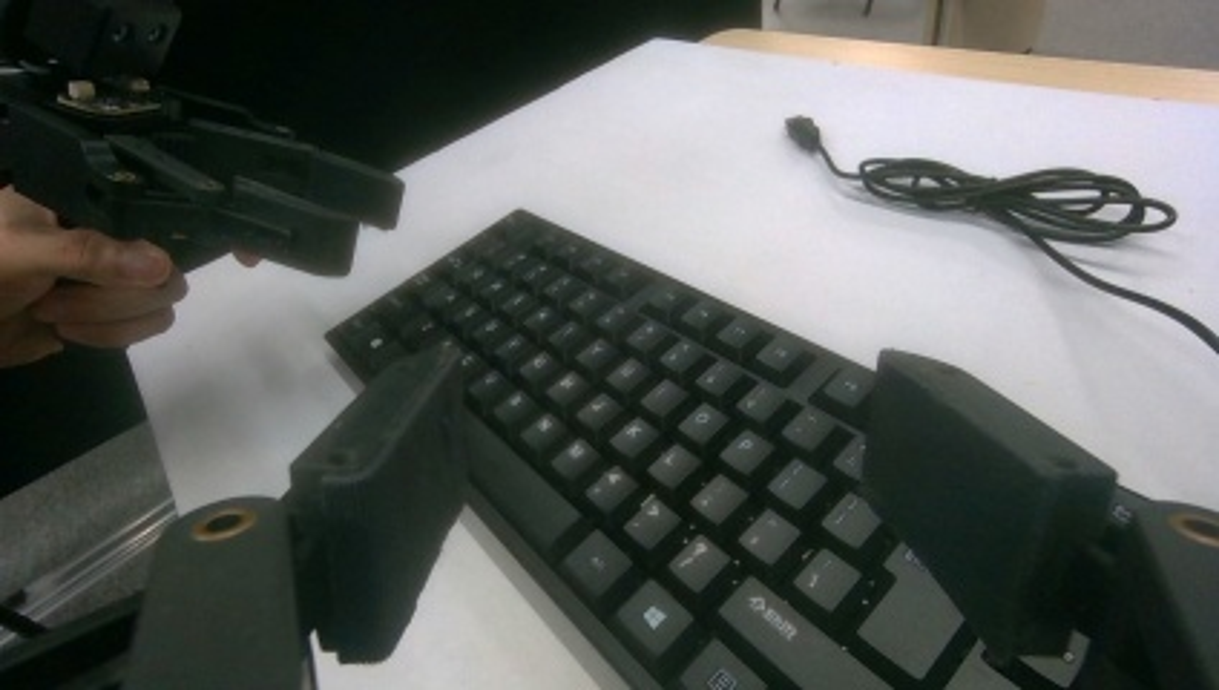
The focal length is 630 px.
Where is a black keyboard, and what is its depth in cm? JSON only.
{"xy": [671, 421], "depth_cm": 21.8}
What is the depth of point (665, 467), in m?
0.202
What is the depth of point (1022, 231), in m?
0.274
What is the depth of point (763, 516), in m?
0.182
